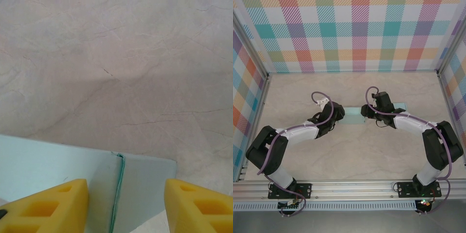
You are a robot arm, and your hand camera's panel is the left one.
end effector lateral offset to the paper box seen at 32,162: left 6 cm
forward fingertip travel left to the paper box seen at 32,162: 3 cm
